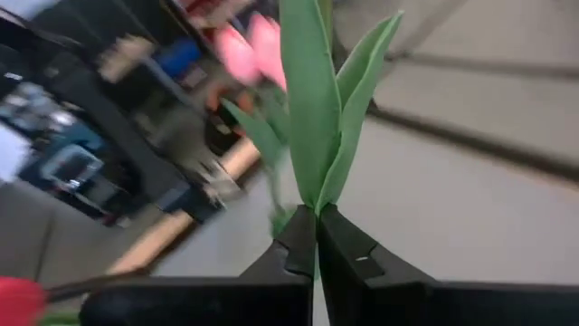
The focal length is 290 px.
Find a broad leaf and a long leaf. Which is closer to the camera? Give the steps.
Broad leaf: at (260, 132), depth ≈ 31.3 cm
Long leaf: at (306, 58), depth ≈ 9.5 cm
Comparison: 9.5 < 31.3
Answer: long leaf
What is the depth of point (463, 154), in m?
0.426
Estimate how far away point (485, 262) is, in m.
0.326
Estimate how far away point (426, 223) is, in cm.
38.8
